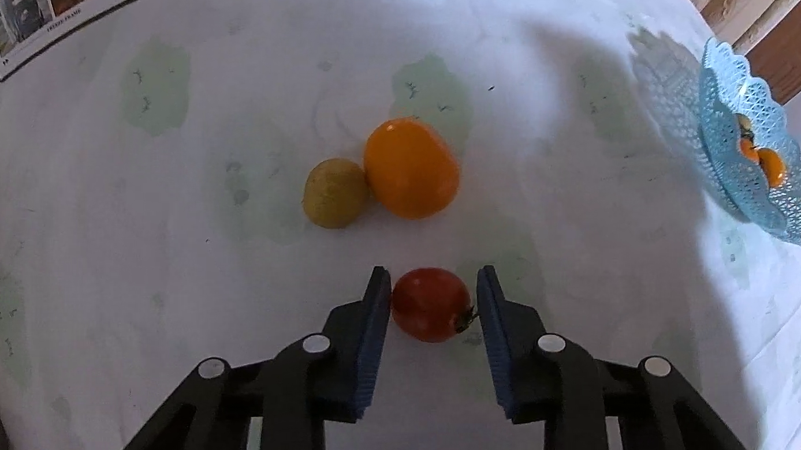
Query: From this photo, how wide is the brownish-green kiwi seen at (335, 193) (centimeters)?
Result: About 2.6 centimeters across.
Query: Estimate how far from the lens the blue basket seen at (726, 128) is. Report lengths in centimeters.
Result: About 18.6 centimeters from the camera.
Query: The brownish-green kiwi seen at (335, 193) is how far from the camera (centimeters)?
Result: Roughly 12.7 centimeters.
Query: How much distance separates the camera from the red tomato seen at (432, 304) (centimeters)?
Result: Looks like 11.8 centimeters.
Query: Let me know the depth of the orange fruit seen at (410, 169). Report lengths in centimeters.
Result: About 13.2 centimeters.
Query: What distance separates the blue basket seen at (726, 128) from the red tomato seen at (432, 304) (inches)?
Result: approx 9.2 inches
